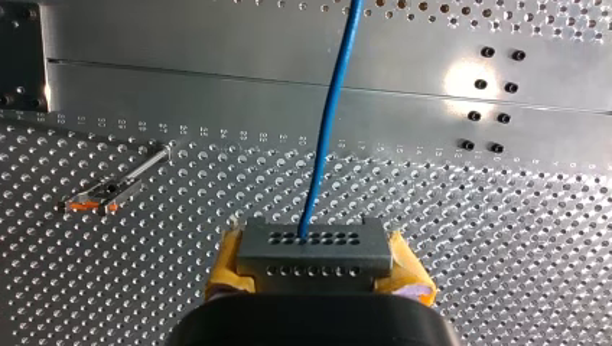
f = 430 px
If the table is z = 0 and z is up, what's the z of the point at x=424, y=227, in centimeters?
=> Its height is 0.0 cm.
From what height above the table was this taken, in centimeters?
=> It's 43.2 cm up.
